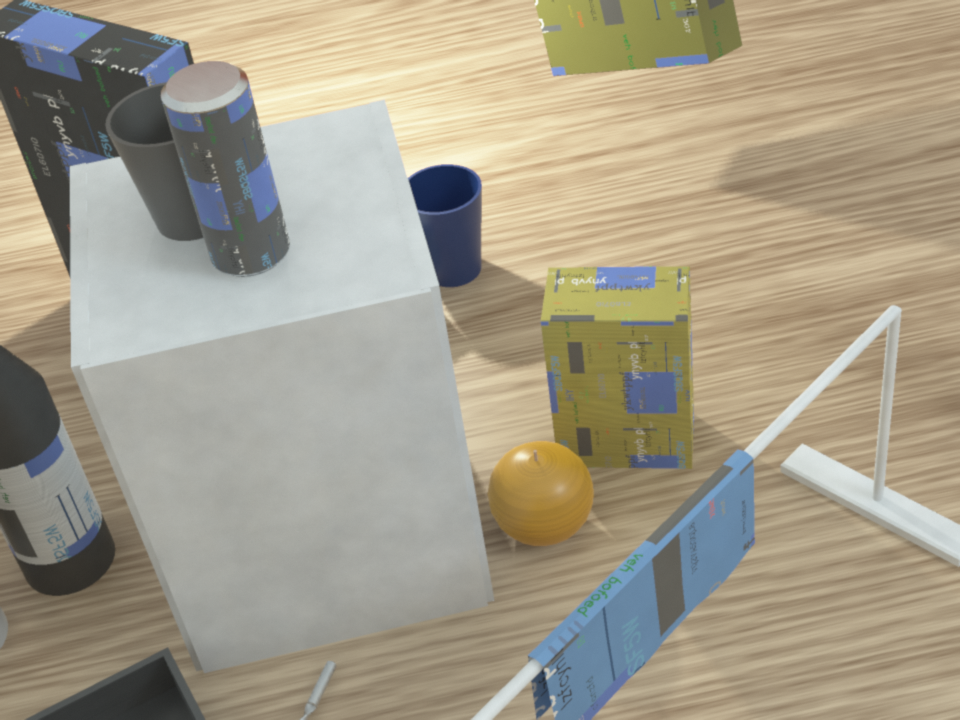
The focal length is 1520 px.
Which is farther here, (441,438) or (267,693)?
(267,693)

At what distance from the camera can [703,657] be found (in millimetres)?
1110

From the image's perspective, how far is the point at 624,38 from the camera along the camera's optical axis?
139.7cm

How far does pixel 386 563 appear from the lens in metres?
1.111

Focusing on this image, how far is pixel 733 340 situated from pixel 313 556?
1.510 ft

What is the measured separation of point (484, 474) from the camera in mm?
1267

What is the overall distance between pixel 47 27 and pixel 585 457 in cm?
57.4

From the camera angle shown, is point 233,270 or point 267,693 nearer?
point 233,270

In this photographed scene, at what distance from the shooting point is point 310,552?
1086mm

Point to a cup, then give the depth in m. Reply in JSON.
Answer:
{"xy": [452, 227], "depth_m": 1.388}

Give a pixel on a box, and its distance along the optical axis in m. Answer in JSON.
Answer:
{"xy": [621, 364], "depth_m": 1.172}

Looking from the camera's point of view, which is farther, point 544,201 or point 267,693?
point 544,201

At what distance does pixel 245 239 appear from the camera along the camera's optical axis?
0.957m

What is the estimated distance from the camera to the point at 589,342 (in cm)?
116.1

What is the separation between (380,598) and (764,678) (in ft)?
0.941

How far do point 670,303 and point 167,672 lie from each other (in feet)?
1.531

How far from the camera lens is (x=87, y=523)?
1.199m

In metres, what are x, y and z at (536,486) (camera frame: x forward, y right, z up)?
(1.154, 0.043, -0.096)

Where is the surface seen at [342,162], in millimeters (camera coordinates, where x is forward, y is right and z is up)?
(1063, -96, 138)
